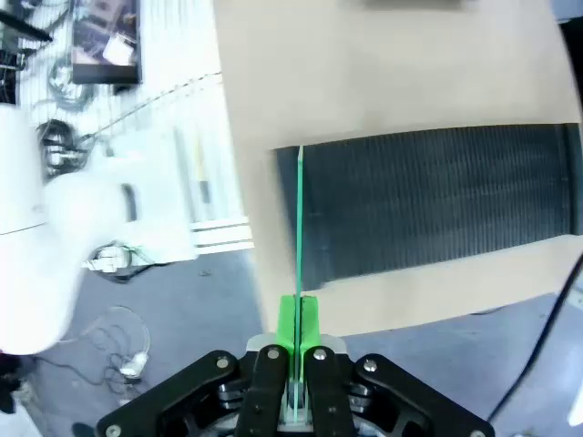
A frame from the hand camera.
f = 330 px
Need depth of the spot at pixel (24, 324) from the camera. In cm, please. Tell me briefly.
That's 21 cm.

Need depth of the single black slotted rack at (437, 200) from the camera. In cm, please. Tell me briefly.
That's 40 cm.

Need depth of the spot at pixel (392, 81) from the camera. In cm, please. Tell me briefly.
That's 40 cm.

